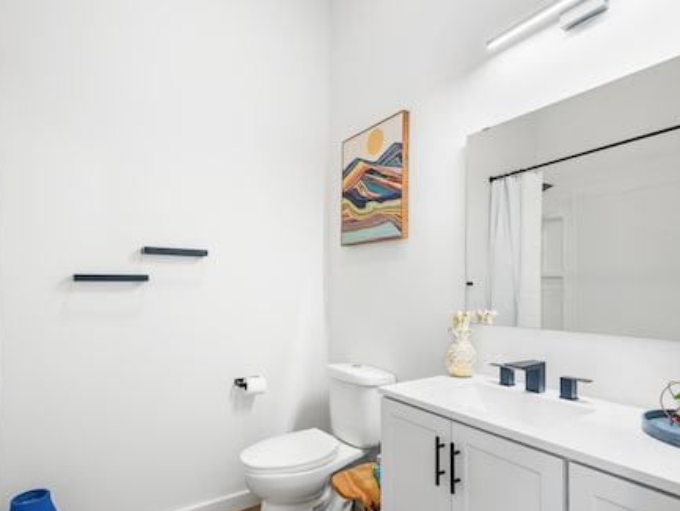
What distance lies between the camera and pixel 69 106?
1747mm

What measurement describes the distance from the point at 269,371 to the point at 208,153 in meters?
1.24

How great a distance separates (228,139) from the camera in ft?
7.12

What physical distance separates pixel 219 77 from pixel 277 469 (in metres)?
1.95

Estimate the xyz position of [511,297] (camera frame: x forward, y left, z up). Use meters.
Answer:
(1.54, -0.64, -0.17)

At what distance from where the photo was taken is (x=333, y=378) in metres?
2.04

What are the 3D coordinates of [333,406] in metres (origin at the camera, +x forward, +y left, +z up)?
(2.03, 0.04, -0.80)

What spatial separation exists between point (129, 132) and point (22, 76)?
433 millimetres

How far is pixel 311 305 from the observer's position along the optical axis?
95.0 inches

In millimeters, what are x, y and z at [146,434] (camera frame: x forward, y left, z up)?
(1806, 932, -865)

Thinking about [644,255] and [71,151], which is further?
[71,151]

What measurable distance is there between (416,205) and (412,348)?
680 mm

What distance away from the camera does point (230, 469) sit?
2.02 meters

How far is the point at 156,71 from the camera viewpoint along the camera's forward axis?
77.9 inches

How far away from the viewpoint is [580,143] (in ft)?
4.56

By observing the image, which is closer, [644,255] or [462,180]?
[644,255]

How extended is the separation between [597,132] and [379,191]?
98cm

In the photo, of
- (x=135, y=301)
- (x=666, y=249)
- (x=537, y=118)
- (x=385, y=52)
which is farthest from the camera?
(x=385, y=52)

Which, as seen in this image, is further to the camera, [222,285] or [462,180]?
[222,285]

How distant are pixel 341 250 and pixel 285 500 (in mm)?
1343

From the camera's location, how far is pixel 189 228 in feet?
6.59

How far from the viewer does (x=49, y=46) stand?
5.65 ft

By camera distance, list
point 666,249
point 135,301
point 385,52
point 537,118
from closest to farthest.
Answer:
point 666,249 → point 537,118 → point 135,301 → point 385,52
